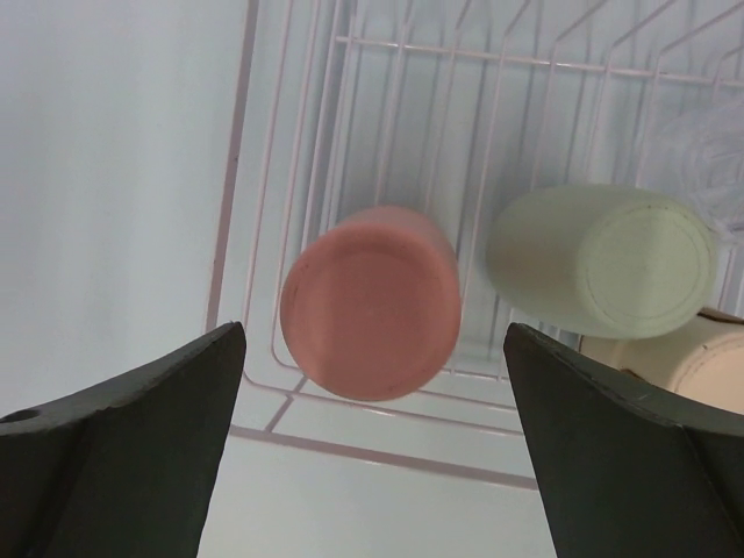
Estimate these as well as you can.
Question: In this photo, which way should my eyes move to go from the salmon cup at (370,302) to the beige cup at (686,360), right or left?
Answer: right

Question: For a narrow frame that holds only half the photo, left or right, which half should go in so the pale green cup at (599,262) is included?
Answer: right

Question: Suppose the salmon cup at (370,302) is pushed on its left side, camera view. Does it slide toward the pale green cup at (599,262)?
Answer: yes

